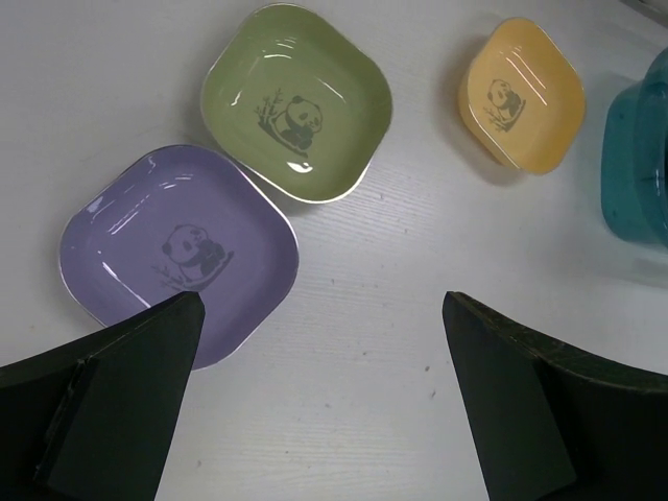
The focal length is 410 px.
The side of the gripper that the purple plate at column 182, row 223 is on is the left.
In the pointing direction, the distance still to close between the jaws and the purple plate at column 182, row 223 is 13.6 cm.
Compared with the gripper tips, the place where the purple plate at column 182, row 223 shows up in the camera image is higher.
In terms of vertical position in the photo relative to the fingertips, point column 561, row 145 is further up.
